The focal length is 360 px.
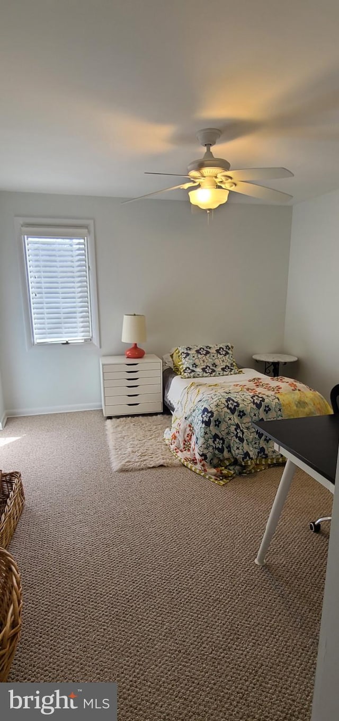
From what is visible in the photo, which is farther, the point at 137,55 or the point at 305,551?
the point at 305,551

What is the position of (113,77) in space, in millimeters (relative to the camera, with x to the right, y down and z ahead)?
(-260, -1313, 1663)

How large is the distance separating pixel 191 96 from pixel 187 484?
7.75ft

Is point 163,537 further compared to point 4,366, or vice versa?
point 4,366

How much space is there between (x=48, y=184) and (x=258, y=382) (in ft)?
8.89

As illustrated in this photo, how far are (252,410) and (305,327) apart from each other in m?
1.98

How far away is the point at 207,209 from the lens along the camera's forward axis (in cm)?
250

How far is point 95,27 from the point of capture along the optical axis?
1.35 metres

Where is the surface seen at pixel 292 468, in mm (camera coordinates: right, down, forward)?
(575, 506, 1671)

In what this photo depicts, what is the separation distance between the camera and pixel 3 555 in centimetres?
127

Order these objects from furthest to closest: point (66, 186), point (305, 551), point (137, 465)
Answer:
point (66, 186), point (137, 465), point (305, 551)

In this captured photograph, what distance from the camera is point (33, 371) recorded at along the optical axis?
400cm

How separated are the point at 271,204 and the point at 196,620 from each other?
13.8ft

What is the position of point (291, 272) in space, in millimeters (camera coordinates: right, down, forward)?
(1533, -1107, 4492)

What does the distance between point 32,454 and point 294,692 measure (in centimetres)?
245

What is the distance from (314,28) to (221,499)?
2429 mm

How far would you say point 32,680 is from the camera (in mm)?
1271

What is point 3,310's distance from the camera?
3.79 m

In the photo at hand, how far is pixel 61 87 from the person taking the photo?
1733 millimetres

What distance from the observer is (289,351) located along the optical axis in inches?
183

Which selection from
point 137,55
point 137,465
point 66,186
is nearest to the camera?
point 137,55

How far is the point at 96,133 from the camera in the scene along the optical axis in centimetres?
224
